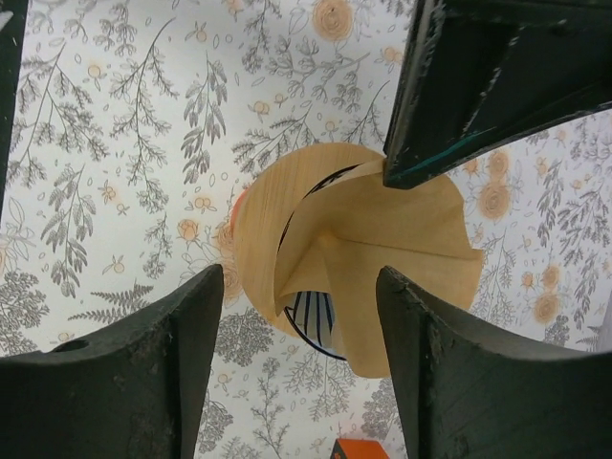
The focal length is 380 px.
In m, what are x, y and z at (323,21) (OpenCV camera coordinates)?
(0.018, -0.192, 0.341)

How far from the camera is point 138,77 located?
0.993 feet

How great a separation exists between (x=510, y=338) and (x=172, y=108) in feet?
1.01

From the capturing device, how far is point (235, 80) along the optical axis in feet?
1.07

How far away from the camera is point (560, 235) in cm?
46.9

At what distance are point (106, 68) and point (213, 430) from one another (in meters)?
0.34

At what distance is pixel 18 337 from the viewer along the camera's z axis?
305 mm

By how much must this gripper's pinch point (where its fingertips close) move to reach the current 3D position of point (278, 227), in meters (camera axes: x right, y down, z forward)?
(-0.012, -0.020, 0.061)

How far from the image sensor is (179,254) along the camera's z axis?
333 millimetres

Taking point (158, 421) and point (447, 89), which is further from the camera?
point (447, 89)

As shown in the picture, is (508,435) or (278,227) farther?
(278,227)

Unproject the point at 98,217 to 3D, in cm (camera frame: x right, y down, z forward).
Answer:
(-17.1, -1.1, 31.0)

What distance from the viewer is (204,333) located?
0.395ft

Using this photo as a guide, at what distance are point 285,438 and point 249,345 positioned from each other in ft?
0.38

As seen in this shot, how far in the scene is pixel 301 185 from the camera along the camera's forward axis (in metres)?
0.21

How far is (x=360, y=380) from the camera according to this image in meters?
0.41

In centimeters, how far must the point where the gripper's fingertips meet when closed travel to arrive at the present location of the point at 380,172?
5.7

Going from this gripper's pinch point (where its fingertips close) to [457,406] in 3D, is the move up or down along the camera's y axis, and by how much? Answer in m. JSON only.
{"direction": "down", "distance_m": 0.017}

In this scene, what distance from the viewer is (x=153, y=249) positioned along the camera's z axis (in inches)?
12.85

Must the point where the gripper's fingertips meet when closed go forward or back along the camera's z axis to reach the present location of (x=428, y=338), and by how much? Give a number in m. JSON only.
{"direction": "back", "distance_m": 0.060}

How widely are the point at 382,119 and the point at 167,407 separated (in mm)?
342

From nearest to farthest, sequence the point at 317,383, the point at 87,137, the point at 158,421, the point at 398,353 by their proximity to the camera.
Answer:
the point at 158,421, the point at 398,353, the point at 87,137, the point at 317,383

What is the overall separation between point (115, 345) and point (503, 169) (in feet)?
1.48

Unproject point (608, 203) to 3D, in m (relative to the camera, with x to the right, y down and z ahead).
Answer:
(0.399, -0.036, 0.486)

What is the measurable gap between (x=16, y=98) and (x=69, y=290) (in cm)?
15.4

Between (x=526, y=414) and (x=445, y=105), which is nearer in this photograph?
(x=526, y=414)

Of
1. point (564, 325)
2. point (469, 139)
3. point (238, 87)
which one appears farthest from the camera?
point (564, 325)
